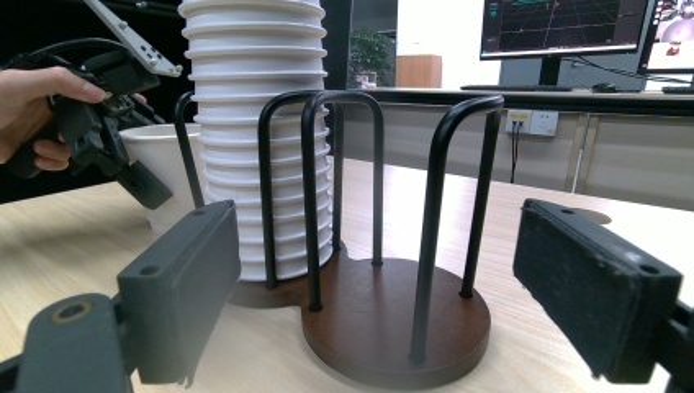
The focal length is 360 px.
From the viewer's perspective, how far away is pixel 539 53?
5.123 feet

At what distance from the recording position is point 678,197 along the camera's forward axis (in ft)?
3.753

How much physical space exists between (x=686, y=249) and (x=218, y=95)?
0.385 m

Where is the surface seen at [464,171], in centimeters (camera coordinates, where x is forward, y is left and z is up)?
(150.8, -50.3, 11.1)

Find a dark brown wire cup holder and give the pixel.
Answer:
(393, 320)

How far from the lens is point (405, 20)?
4304 mm

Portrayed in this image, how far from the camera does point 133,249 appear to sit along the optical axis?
0.302 meters

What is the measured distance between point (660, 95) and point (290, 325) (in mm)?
1350

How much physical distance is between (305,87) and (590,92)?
4.638 ft

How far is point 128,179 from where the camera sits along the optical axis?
29.0cm

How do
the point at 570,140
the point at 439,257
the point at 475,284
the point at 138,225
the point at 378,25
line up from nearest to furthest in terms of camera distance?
the point at 475,284
the point at 439,257
the point at 138,225
the point at 570,140
the point at 378,25

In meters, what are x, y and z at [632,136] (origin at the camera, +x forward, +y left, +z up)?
(1.177, -0.959, 0.203)

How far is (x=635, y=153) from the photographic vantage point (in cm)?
118.2

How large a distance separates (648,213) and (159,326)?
1.578 ft

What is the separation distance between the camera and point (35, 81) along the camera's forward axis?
26.0 centimetres

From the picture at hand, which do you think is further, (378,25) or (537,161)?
(378,25)

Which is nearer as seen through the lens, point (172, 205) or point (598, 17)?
point (172, 205)

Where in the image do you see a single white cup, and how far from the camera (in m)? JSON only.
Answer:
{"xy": [164, 164], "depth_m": 0.295}

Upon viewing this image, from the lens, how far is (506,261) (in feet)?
0.916
